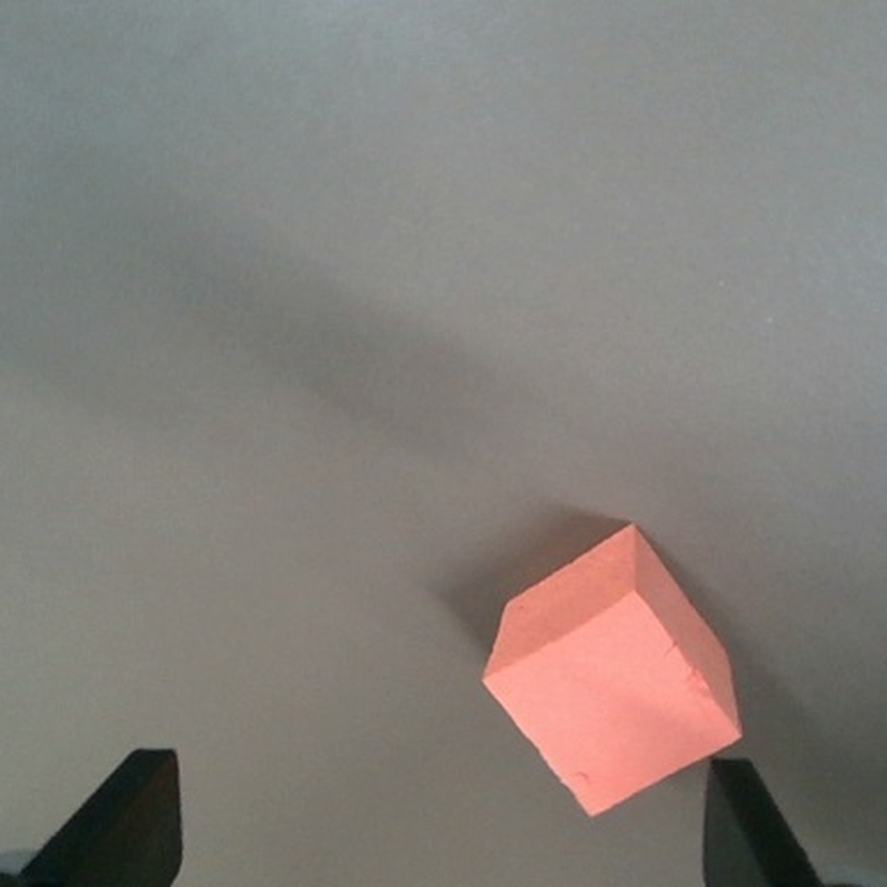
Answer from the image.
Query: How wide is the block, so I know how far to open the claw? Tell me briefly.
Result: Approximately 7.4 cm.
